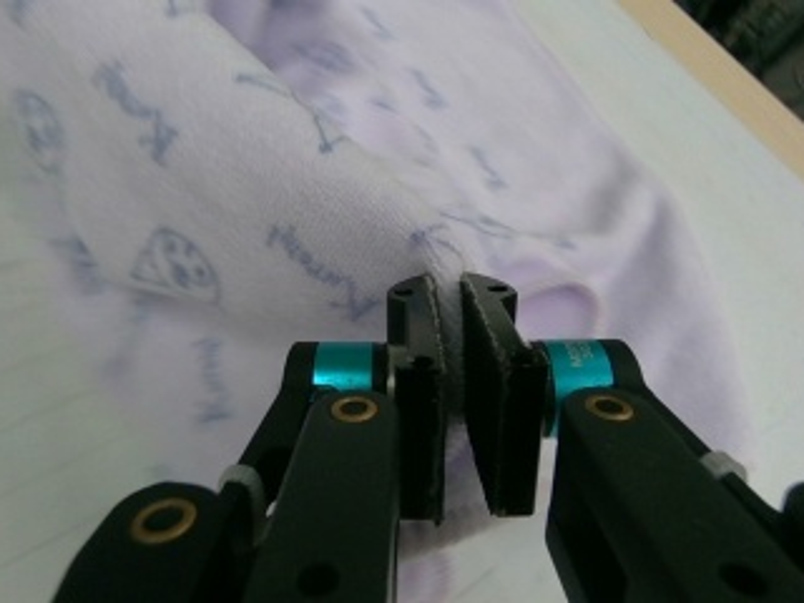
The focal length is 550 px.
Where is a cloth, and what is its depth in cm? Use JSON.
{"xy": [297, 152], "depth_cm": 13.0}
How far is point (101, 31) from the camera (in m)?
0.14
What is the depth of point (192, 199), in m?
0.14
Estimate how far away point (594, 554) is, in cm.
6.6
